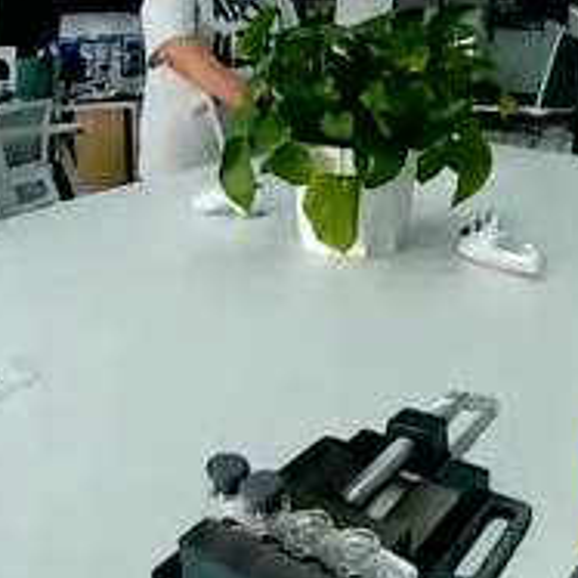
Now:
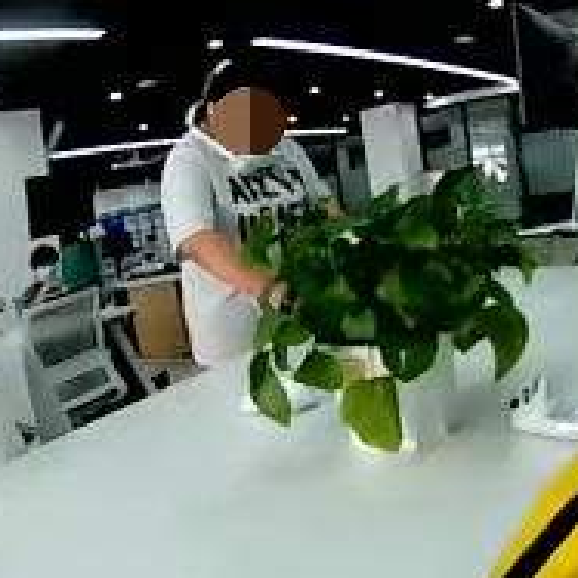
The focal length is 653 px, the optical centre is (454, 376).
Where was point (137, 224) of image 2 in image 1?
[94, 52]
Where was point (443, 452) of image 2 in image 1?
[390, 262]
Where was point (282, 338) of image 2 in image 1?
[257, 129]
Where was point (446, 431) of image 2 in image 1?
[395, 248]
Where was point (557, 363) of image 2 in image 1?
[509, 208]
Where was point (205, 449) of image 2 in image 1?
[158, 231]
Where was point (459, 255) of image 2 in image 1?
[442, 79]
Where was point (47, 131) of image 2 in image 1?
out of view
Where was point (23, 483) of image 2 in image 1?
out of view
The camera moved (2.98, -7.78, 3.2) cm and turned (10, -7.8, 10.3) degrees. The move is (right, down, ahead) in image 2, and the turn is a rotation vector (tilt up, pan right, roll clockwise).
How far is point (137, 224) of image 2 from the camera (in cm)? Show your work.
In image 1: (94, 52)
Lens distortion: too large to triangulate
Depth by eye ~ 545.9 cm
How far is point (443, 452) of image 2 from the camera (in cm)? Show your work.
In image 1: (390, 262)
Lens distortion: small
Without the rotation = (390, 262) rotated by (-10, 7.8, -10.3) degrees = (470, 382)
Parallax in y = 382 - 452 = -70 px
Pixels from centre = 382 - 376 = 6 px
Depth = (focal length * move down - pixels from centre * move ahead) / parallax = (653 * (-7.78) - 6 * 3.2) / (-70) = (-5080.34 - 19.2) / (-70) = -5099.54 / (-70) = 72.9 cm
